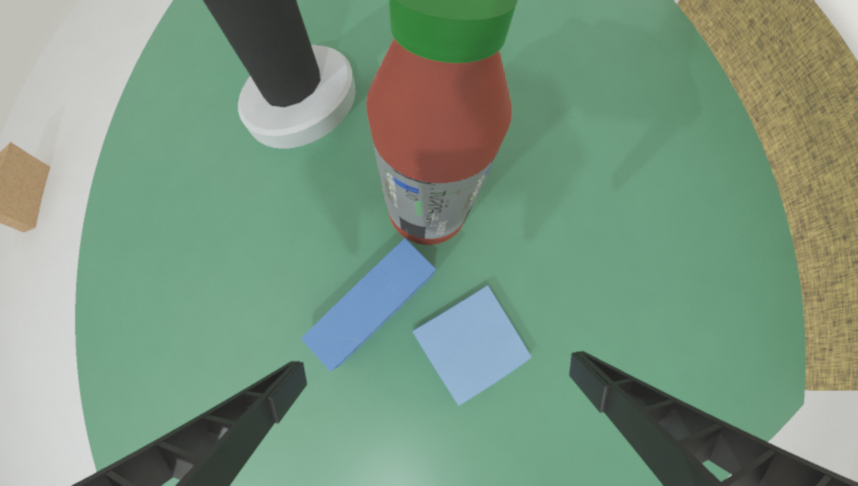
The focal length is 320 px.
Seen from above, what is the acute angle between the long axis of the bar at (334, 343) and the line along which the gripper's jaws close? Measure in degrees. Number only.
43

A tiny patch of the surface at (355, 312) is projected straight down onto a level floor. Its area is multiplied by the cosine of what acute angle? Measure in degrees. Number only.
0

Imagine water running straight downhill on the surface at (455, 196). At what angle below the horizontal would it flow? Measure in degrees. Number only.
90

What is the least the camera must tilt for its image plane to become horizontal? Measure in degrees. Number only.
15

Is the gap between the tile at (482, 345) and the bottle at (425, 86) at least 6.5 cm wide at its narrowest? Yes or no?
no

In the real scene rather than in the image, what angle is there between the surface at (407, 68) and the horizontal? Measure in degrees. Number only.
68

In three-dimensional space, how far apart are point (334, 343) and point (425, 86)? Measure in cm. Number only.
13.3

